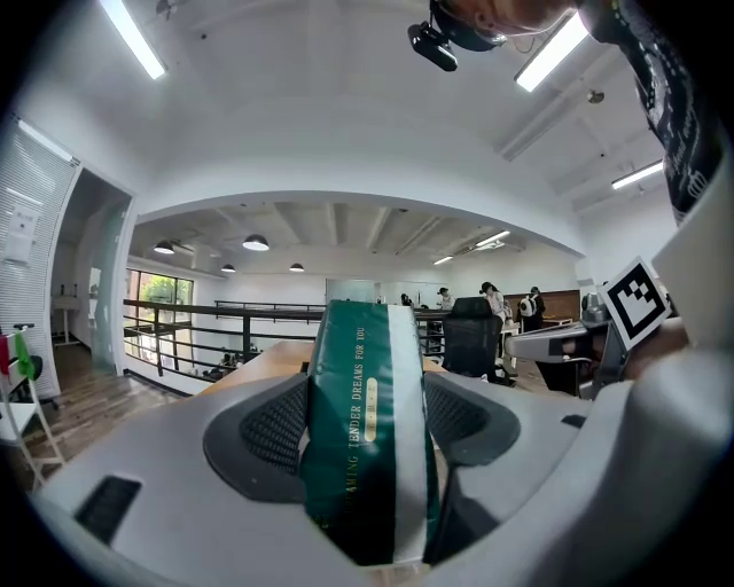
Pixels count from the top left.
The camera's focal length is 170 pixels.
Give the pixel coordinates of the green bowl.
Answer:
not visible
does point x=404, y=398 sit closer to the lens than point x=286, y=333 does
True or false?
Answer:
true
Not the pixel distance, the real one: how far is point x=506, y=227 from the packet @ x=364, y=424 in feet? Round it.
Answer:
~9 feet
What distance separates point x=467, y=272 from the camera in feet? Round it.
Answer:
~18 feet
